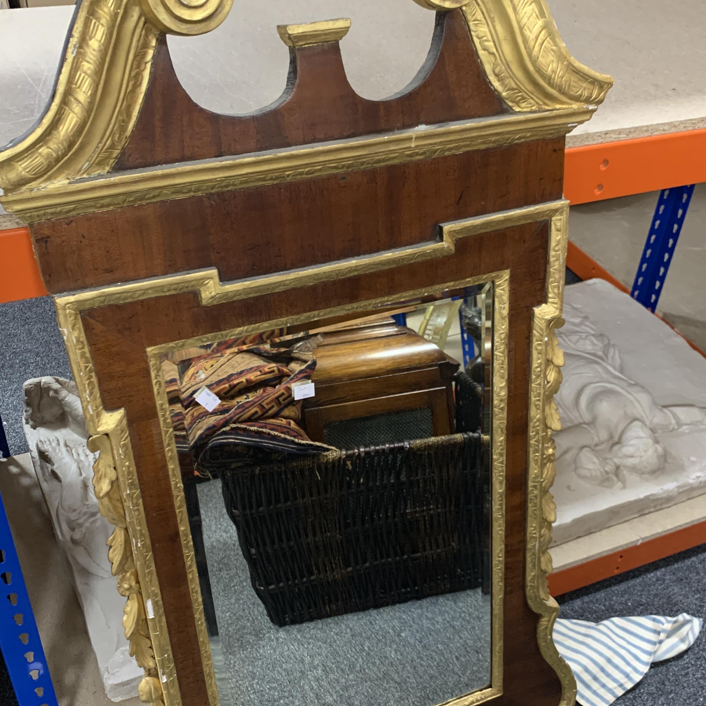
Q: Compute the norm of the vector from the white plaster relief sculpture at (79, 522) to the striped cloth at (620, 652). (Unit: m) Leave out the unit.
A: 0.902
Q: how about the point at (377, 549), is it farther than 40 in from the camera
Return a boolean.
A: true
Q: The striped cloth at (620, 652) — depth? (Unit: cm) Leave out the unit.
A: 202.9
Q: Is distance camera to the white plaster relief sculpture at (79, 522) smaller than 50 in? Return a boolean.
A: false
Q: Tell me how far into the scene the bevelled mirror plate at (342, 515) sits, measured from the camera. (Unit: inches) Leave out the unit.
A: 66.2
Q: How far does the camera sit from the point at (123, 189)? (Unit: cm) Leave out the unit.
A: 130.7
